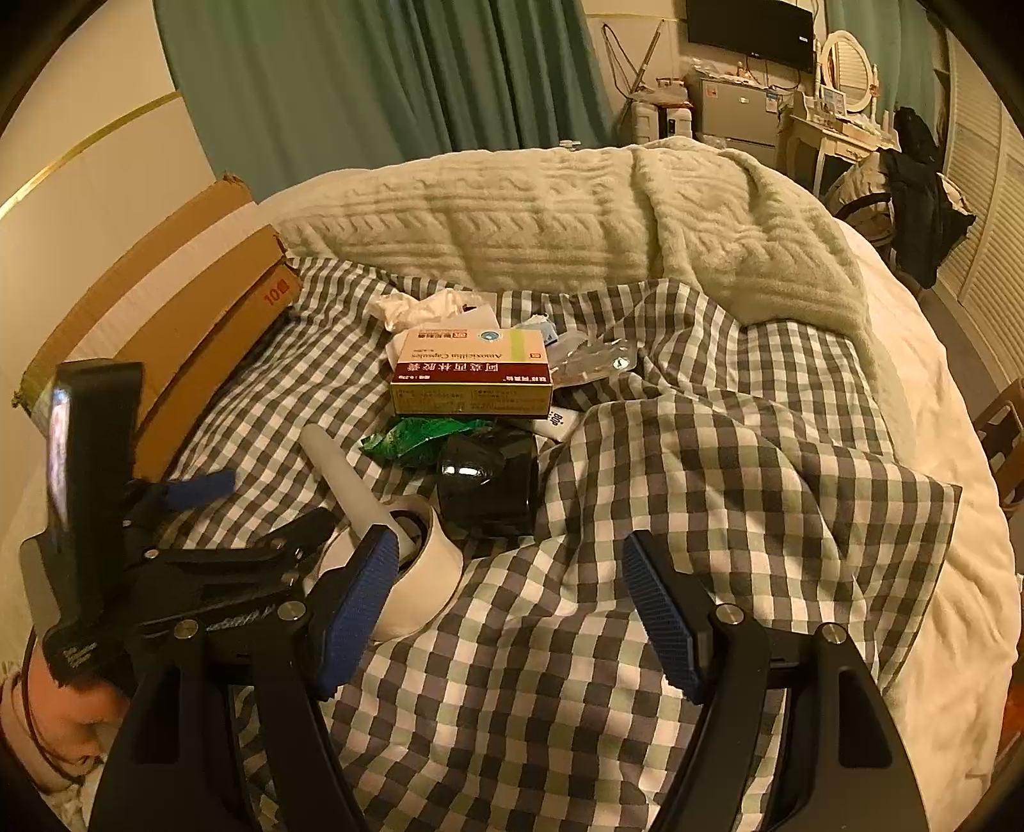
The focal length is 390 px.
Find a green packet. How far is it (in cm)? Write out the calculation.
Location: (410, 443)
Edge pixels: (425, 417), (425, 466)
Span in the image = 466 - 417 = 49 px
Physical span ≈ 3.2 cm
Distance = focal length · physical span / span in the image = 390 · 3.2 / 49 = 25.5 cm
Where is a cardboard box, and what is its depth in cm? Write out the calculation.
Location: (446, 371)
Edge pixels: (394, 373), (549, 373)
Span in the image = 549 - 394 = 155 px
Physical span ≈ 10.1 cm
Distance = focal length · physical span / span in the image = 390 · 10.1 / 155 = 25.4 cm
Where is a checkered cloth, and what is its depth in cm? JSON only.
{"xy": [531, 709], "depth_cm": 12.0}
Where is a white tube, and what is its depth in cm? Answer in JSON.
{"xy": [353, 495], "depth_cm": 21.7}
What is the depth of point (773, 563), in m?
0.131
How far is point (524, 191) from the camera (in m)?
0.330
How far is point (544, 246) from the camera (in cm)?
32.9
